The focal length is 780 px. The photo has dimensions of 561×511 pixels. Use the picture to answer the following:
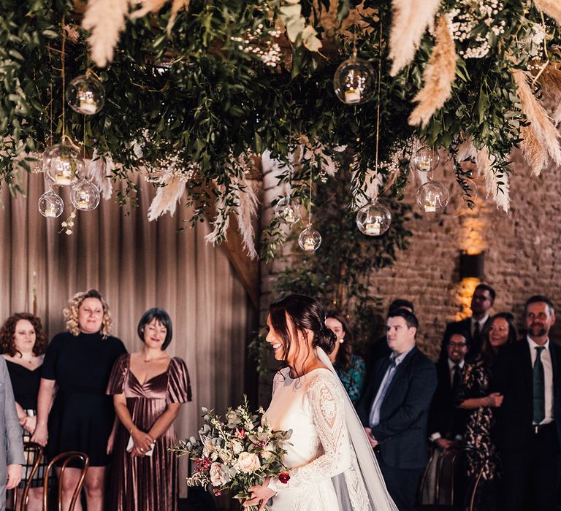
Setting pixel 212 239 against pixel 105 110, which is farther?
pixel 212 239

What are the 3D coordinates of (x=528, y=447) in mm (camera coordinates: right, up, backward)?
(1599, -1241, -5047)

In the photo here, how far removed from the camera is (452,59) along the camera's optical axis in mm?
2225

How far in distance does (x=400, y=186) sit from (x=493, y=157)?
640 millimetres

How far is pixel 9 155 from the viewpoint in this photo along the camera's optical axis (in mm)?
2926

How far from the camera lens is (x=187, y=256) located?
7.01 metres

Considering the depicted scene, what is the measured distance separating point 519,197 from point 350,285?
8.61 ft

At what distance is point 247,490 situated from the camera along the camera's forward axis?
2887 mm

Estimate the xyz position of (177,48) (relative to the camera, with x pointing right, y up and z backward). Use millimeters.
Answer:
(-329, 659, -2488)

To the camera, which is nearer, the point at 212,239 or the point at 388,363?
the point at 212,239

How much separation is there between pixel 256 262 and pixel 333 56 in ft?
12.9

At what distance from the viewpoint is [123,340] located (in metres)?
6.71

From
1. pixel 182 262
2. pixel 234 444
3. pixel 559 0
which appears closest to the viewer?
pixel 559 0

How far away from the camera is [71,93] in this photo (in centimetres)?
235

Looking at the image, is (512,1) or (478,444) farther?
(478,444)

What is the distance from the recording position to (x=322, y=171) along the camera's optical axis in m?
3.88

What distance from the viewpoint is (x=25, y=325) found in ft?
18.1

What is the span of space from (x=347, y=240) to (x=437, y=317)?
5.25 feet

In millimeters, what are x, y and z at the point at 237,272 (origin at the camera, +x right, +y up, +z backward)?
(-400, -158, -7195)

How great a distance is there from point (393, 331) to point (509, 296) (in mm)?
3818

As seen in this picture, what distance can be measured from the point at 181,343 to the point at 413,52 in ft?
17.2

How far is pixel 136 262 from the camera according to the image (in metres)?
6.81

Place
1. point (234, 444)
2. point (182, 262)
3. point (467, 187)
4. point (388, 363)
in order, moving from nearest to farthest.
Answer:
1. point (234, 444)
2. point (467, 187)
3. point (388, 363)
4. point (182, 262)
